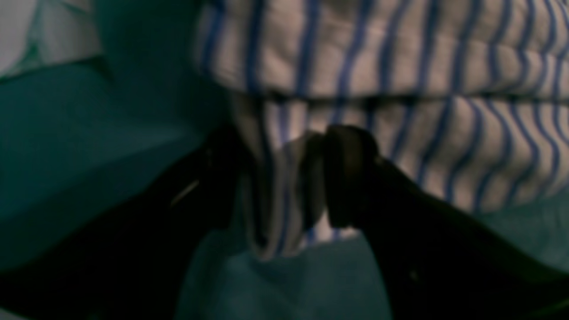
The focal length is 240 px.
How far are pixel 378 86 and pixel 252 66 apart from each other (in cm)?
5.4

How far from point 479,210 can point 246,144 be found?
135mm

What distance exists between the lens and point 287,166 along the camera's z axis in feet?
0.327

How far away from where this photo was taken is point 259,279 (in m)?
0.142

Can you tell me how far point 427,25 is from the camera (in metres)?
0.101

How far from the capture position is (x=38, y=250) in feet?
0.383

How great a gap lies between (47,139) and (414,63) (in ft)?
0.529

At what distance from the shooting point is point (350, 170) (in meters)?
0.081

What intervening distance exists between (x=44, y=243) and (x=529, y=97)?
10.01 inches

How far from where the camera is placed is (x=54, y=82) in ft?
0.318

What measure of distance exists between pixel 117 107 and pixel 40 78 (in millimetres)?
29

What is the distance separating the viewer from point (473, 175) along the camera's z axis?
4.95 inches

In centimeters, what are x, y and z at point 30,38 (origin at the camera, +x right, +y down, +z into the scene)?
(-10.1, -4.8, 9.1)

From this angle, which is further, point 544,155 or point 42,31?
point 544,155

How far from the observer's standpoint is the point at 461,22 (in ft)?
0.332

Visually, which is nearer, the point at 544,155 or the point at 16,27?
the point at 16,27

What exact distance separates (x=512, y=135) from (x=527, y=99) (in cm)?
2.4

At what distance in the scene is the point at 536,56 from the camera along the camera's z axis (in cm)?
11.3

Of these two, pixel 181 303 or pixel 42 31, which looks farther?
pixel 181 303

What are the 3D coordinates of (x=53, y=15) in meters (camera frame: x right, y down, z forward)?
(-0.090, -0.056, 0.090)

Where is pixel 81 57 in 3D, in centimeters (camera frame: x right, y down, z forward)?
(-8.4, -4.2, 9.6)
